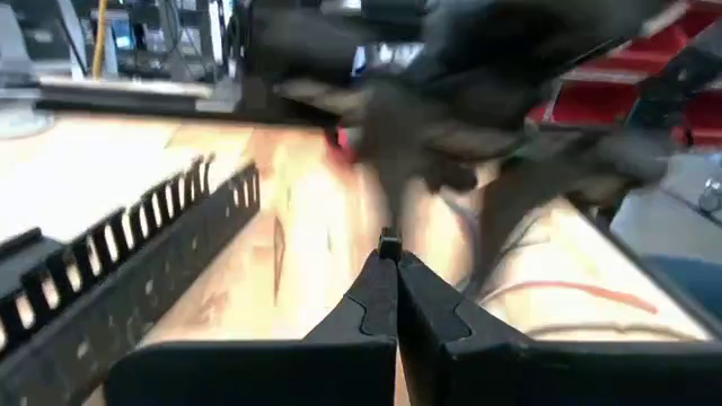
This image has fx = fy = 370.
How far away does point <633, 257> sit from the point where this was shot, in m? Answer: Approx. 0.317 m
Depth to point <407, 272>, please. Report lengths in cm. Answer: Approx. 8.9 cm
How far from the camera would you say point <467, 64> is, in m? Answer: Approx. 0.162 m
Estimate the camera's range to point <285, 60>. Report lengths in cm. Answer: Approx. 14.9 cm
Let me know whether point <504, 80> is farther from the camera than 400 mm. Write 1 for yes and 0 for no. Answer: 0
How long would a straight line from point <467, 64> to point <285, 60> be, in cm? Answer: Approx. 7.9 cm
